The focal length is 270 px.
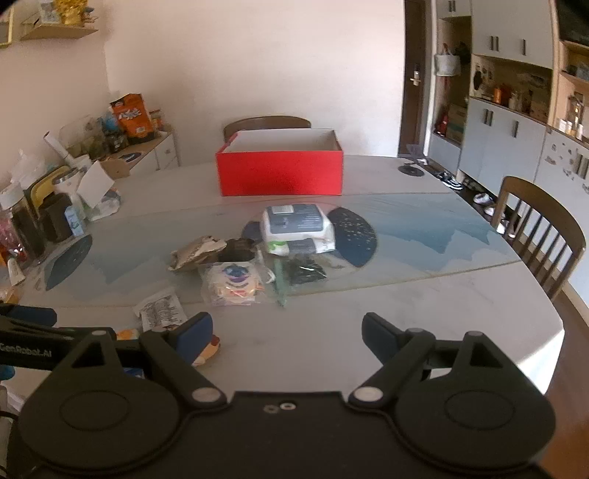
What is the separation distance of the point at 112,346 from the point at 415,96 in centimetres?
358.9

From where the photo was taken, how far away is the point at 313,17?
995mm

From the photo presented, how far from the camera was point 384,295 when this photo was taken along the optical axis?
366 mm

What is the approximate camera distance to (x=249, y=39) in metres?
1.05

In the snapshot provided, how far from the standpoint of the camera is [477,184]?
7.429 feet

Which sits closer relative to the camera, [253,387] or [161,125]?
[253,387]

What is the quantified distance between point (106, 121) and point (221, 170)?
1.02 metres

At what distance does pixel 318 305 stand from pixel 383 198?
0.36m

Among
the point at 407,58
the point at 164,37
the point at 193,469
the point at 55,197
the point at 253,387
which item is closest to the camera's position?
the point at 193,469

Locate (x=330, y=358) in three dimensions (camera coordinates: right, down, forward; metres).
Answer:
(0.047, 0.121, 0.292)

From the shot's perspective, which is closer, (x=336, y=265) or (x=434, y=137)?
(x=336, y=265)

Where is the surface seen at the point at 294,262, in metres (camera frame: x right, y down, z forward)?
(0.009, 0.016, 0.391)

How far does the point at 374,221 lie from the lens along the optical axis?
20.52 inches

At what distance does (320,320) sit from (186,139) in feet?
4.48

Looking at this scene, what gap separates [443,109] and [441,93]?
194mm

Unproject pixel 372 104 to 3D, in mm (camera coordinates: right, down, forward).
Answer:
(464, -817, 1314)

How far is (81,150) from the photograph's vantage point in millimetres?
800

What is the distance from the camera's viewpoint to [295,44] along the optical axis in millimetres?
1091

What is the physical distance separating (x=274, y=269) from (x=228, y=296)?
0.10 metres

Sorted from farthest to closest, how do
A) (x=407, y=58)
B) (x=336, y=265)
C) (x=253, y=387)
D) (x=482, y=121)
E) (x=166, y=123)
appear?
(x=407, y=58) → (x=482, y=121) → (x=166, y=123) → (x=336, y=265) → (x=253, y=387)

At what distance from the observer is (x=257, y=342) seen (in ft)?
1.03

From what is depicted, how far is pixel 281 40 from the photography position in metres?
1.07

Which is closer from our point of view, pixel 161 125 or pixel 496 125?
pixel 161 125
